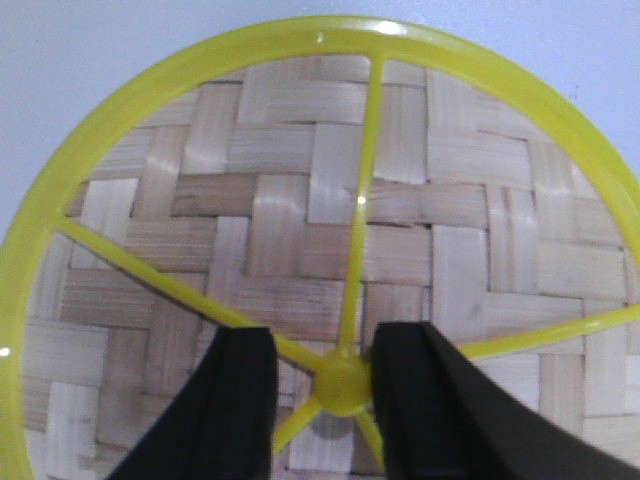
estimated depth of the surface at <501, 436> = 2.8 inches.
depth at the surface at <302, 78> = 5.8 inches.
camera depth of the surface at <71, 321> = 5.4 inches.
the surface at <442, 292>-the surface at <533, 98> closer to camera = The surface at <442, 292>.
